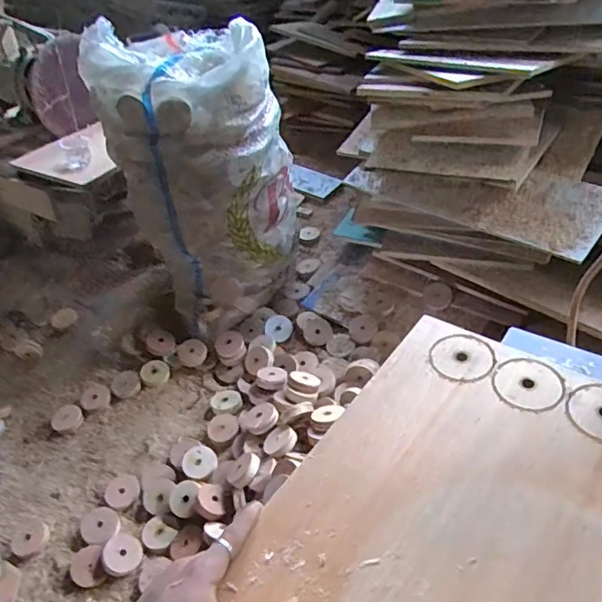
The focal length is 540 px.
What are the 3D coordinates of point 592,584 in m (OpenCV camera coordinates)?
(0.215, 0.208, 0.395)

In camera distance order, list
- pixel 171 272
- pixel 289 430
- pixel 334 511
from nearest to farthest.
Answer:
pixel 334 511 → pixel 289 430 → pixel 171 272

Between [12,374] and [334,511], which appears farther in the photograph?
[12,374]

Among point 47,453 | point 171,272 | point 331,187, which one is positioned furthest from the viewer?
point 331,187

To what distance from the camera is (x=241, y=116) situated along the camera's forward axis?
1.030 meters

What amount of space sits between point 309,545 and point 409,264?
1014 millimetres

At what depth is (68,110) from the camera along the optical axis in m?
1.653

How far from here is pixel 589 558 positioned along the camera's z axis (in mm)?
408

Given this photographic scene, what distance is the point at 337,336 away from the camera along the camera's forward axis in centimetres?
123.4

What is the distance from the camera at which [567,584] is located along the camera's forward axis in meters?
0.397

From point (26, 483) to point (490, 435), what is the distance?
3.544 feet

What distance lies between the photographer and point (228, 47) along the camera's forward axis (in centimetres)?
105.1

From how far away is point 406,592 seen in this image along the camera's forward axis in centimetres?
40.3

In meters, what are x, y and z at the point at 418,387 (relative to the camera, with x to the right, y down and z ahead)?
(0.121, 0.089, 0.549)

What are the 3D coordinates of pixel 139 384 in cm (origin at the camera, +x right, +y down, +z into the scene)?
(-36.9, 19.2, 122.4)

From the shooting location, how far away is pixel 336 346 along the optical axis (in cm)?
121.8

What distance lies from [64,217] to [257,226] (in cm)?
79.5

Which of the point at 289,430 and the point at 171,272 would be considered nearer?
the point at 289,430

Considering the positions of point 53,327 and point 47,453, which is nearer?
point 47,453

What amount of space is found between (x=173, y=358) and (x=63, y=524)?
1.355ft

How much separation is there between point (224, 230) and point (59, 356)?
542mm

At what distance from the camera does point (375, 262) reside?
142.2 cm

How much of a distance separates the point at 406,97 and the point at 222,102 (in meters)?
0.486
